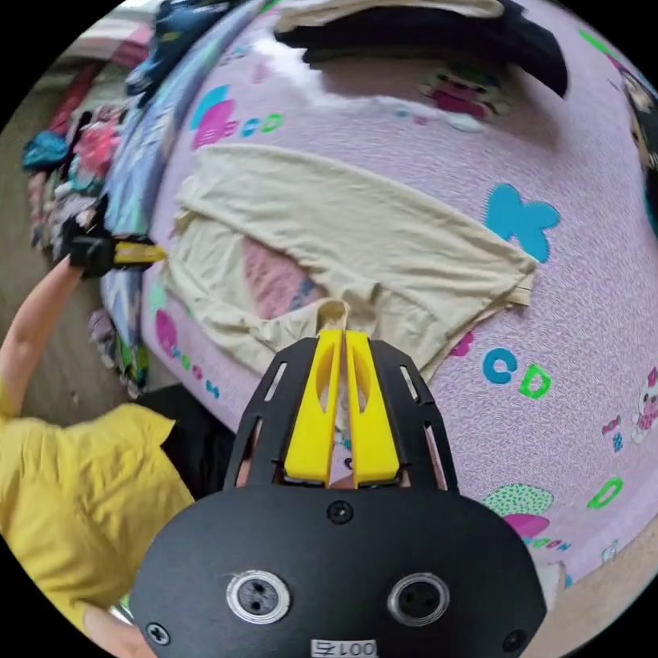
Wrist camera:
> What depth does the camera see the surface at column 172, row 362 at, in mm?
522 mm
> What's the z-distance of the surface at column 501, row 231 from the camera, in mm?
185 mm
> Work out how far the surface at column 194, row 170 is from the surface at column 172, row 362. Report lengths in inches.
18.6 in
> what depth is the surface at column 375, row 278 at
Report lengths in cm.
25.0 cm
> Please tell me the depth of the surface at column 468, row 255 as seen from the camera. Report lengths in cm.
20.2 cm
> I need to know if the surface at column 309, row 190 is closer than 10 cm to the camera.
no
